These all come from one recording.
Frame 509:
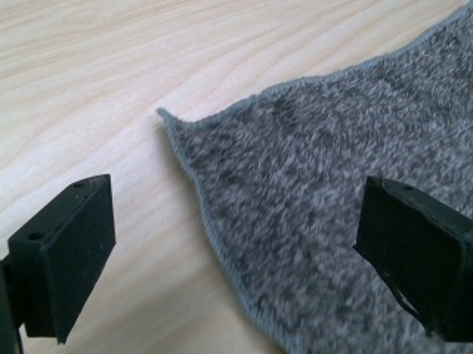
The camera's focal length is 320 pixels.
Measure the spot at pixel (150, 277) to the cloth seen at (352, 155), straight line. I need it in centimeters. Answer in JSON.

{"result_cm": 11.4}

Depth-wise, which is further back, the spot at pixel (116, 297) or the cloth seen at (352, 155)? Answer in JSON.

{"result": "cloth seen at (352, 155)"}

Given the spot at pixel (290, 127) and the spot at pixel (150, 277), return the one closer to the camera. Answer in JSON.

{"result": "spot at pixel (150, 277)"}

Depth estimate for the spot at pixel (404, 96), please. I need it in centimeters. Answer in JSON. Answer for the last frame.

{"result_cm": 19.8}

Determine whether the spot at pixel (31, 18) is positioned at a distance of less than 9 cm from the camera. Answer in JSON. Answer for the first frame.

{"result": false}

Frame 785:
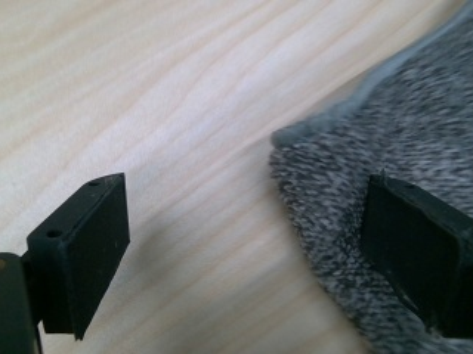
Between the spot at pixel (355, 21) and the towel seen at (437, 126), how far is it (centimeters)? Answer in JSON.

{"result_cm": 6.2}

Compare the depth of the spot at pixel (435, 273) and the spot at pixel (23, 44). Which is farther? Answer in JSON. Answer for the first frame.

{"result": "spot at pixel (23, 44)"}

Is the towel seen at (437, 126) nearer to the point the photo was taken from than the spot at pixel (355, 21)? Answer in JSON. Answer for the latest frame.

{"result": true}

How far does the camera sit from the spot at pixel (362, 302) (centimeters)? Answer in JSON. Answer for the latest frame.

{"result_cm": 8.9}

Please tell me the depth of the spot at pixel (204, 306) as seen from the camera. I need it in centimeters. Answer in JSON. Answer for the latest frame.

{"result_cm": 10.6}

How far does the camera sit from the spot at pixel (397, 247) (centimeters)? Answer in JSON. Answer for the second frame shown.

{"result_cm": 8.1}

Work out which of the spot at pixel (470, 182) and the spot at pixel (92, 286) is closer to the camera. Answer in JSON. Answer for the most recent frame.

{"result": "spot at pixel (92, 286)"}

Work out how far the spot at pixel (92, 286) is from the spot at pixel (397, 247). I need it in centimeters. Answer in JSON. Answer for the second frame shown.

{"result_cm": 7.3}

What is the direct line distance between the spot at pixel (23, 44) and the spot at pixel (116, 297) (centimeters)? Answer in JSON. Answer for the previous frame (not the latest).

{"result_cm": 13.0}

